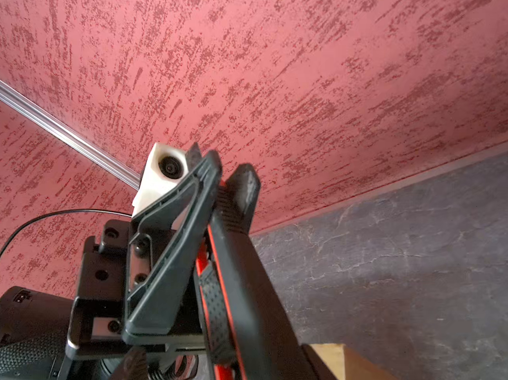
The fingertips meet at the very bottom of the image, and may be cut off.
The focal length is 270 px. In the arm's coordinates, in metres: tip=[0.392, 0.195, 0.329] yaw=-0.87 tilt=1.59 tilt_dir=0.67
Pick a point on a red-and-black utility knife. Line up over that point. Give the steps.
Red-and-black utility knife: pixel (251, 307)
Where the gripper would land: (213, 361)
Offset right in the image ≈ 0.030 m
Offset up in the image ≈ -0.005 m, after correcting for the viewing angle (in raw pixels, the point is above the landing spot)
Image right, in the arm's axes = (cos(yaw), sin(yaw)) = (cos(-0.87), sin(-0.87)) = (0.645, -0.764)
Image up, in the arm's axes = (-sin(yaw), cos(yaw)) = (0.764, 0.645)
Move = offset right × image right + offset up × image up = 0.030 × (0.645, -0.764) + (-0.005) × (0.764, 0.645) = (0.016, -0.026) m
Target = tip + move = (0.392, 0.195) + (0.016, -0.026) = (0.408, 0.169) m
Length of the move = √(0.016² + (-0.026)²) = 0.031 m
Lined up to begin with (within 0.02 m)? 0.031 ≥ 0.02, so no
